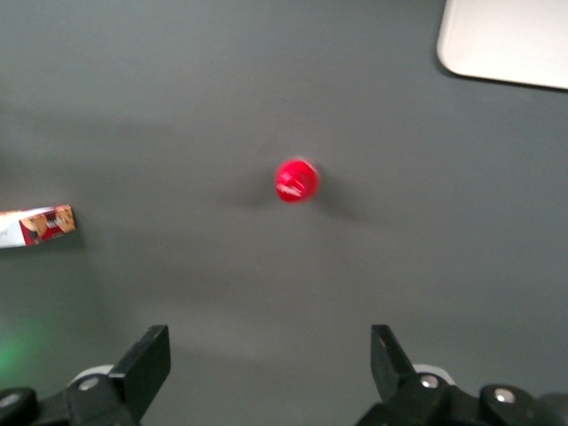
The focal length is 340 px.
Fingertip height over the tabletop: 39.3 cm
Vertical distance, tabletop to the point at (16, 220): 8.7 cm
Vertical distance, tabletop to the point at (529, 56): 0.0 cm
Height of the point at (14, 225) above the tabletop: 8.8 cm
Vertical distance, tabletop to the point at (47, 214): 4.8 cm
